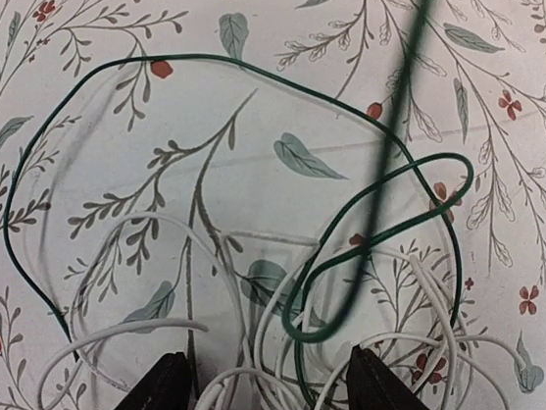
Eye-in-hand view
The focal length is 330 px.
### Quick one: depth of point <271, 118>? [cm] Reply in plain English.
Along the camera's viewing axis, point <271, 118> is 11.5 cm out.

### From where this photo was taken, how far away is point <535, 330>? [cm] Reply in plain English.
Seen from the camera, point <535, 330> lies at a depth of 9.8 cm.

### Tell me the distance from the viewpoint to point <257, 386>. [cm] Reply in plain English.
Measured from the camera, point <257, 386> is 9.6 cm away.

### What distance is point <296, 47> from the camera at? [cm] Reply in plain English.
The estimated depth of point <296, 47> from the camera is 12.2 cm.

### Estimate the distance between the camera and point <42, 59>. [cm] Reply in plain English.
The z-distance from the camera to point <42, 59> is 12.3 cm.

